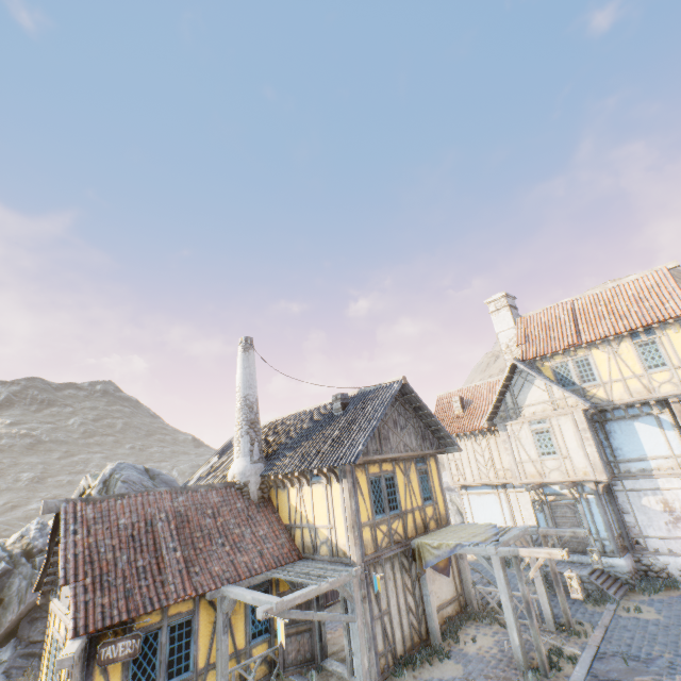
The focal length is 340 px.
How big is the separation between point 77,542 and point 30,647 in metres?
8.37

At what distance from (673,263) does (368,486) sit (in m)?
17.6

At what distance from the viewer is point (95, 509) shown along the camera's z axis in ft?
33.9

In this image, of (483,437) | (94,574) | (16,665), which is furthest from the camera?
(483,437)

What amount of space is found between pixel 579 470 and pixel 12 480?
7476 centimetres

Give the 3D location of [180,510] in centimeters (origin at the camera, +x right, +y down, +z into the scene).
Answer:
(-545, 578, 1159)

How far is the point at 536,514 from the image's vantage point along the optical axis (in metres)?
16.5

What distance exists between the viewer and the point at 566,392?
614 inches

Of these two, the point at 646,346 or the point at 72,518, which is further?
the point at 646,346

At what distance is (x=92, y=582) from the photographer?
28.3 feet

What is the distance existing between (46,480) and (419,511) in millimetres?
69400

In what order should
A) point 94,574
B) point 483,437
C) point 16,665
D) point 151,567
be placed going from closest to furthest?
point 94,574
point 151,567
point 16,665
point 483,437

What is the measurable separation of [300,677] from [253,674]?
1.47 meters

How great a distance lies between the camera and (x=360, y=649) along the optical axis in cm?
950

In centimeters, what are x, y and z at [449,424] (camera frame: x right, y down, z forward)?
(701, 537, 2188)

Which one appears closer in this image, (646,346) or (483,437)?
(646,346)

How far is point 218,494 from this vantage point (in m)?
13.0

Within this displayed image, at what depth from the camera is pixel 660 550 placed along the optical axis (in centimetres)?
1384

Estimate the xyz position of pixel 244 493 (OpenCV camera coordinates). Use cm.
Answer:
(-381, 604, 1346)

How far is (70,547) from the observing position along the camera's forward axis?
357 inches

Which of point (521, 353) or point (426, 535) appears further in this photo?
point (521, 353)

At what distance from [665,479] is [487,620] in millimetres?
9408

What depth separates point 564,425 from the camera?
15969mm
